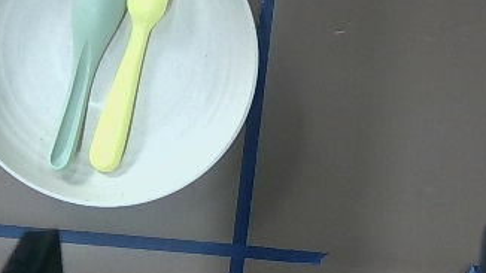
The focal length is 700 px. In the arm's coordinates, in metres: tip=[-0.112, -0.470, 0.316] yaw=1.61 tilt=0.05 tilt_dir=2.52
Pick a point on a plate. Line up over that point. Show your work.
Plate: at (12, 51)
Spot straight below the gripper: (234, 60)
Gap right in the picture: about -0.145 m
Gap up in the picture: about 0.008 m
Picture right, in the arm's axes = (cos(yaw), sin(yaw)) = (cos(1.61), sin(1.61)) = (-0.039, 0.999)
Picture up, in the arm's axes = (-sin(yaw), cos(yaw)) = (-0.999, -0.039)
Move = gap right * picture right + gap up * picture up = -0.145 * (-0.039, 0.999) + 0.008 * (-0.999, -0.039) = (-0.002, -0.145) m
New position = tip + move = (-0.112, -0.470) + (-0.002, -0.145) = (-0.114, -0.615) m
Distance to move = sqrt((-0.002)^2 + (-0.145)^2) = 0.145 m
Lined up before moving (within 0.02 m)? 0.145 >= 0.02, so no
